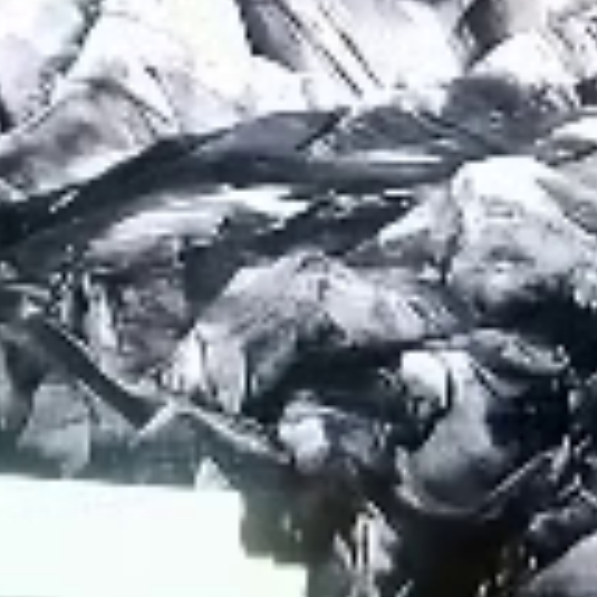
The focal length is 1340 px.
From this vantage point, how far off is point x=571, y=426? Round it. Reply in plain English. -> Roughly 0.34 m.
What's the range from the camera to point x=13, y=359? Round it. Reply in plain English. -> Point x=13, y=359 sits about 0.36 m away.
Compute the depth of point x=231, y=136 in camera coordinates. Round it. Reply in plain English. -> Maybe 0.35 m.
In three-dimensional space, how far apart are point x=13, y=359 and point x=571, y=426? Round it. Reply in plain English. -> Straight line: 0.15 m.
Calculate the distance from point x=421, y=543 to point x=231, y=136. Round it. Reply in plain English. -> My estimate is 0.12 m.
Along the viewing direction, how far away is point x=2, y=159? Round it. Reply in plain English. -> Approximately 0.36 m.
Looking at this photo, what's the depth of point x=225, y=292? Round it. Reply in plain English. -> That's 0.35 m.
Find the distance between point x=421, y=543 and the camera. Round it. Reply in plain English. -> Looks like 0.35 m.
